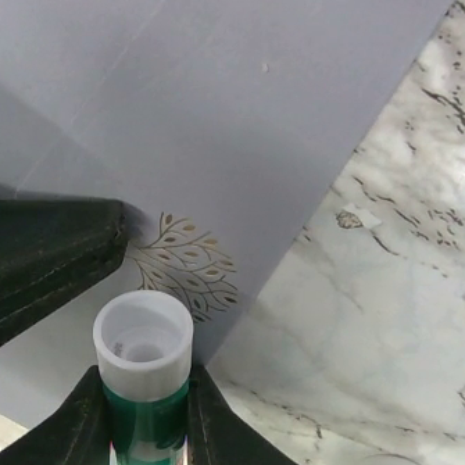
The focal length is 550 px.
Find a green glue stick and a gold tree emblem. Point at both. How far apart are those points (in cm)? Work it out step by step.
Green glue stick: at (145, 326), depth ≈ 11.1 cm
Gold tree emblem: at (185, 264), depth ≈ 12.4 cm
Difference across the image ≈ 1.6 cm
Depth difference = 12.4 − 11.1 = 1.3 cm
Total distance = √(difference across the image² + depth difference²) = √(1.6² + 1.3²) = 2.1 cm
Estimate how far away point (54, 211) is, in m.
0.116
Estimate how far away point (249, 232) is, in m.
0.112
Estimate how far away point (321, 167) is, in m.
0.097
